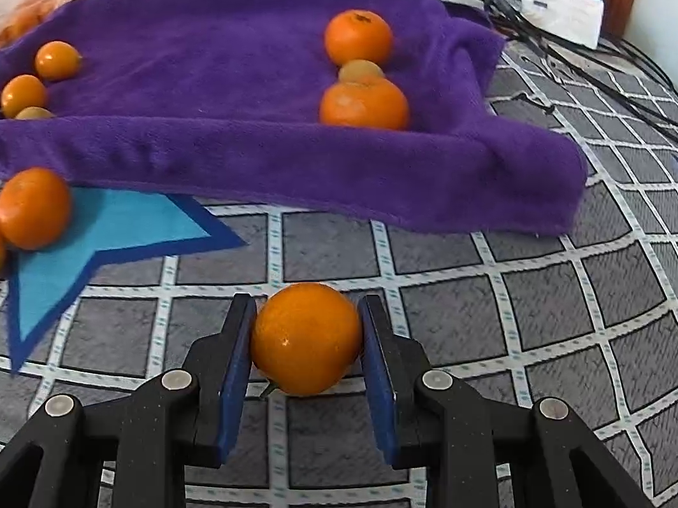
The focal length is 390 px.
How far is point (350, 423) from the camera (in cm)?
10.8
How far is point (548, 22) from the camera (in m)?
0.307
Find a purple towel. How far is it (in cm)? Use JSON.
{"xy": [197, 90], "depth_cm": 22.2}
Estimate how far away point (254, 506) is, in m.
0.090
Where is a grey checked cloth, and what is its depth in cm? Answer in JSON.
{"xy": [594, 317], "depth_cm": 12.3}
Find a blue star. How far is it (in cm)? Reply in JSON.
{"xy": [116, 225], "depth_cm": 16.3}
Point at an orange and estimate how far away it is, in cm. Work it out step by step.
Position in the image: (307, 331)
Opposite edges: (264, 306), (347, 368)
Span in pixels = √((347 − 264)² + (368 − 306)²) = 104 px
Real span ≈ 2.8 cm
Distance = focal length × real span ÷ span in pixels = 390 × 2.8 ÷ 104 = 10.5 cm
